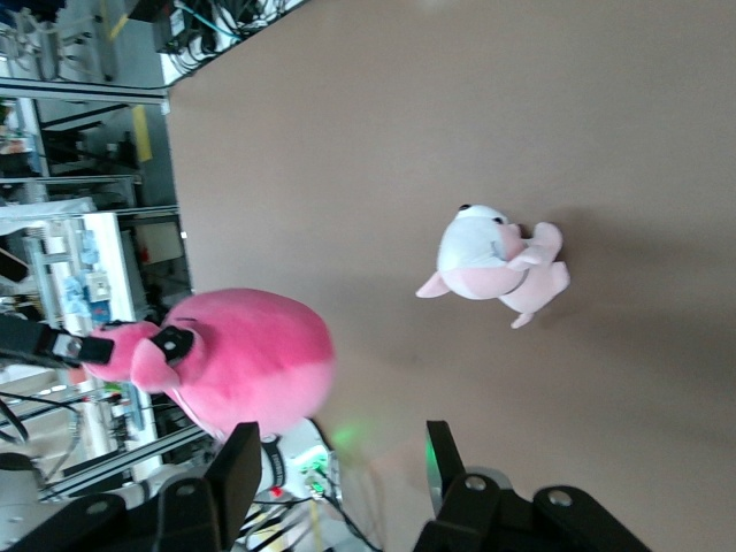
Operator: From point (639, 45), how far is point (247, 208) in cm? Number only.
Robot: 95.8
Operator: point (650, 18) or point (306, 253) nearer to camera
Robot: point (650, 18)
Operator: Seen from the camera, which is farther off, point (639, 45) or point (236, 467)?
Robot: point (639, 45)
Operator: What's the camera's distance to point (253, 275) in cm? Number only.
Robot: 124.9
